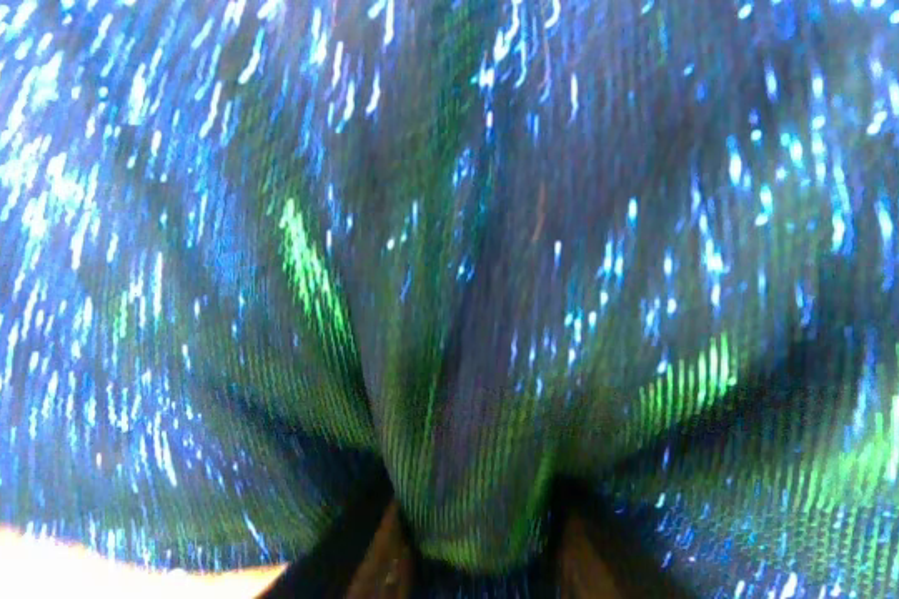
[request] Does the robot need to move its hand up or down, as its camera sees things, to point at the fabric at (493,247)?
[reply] up
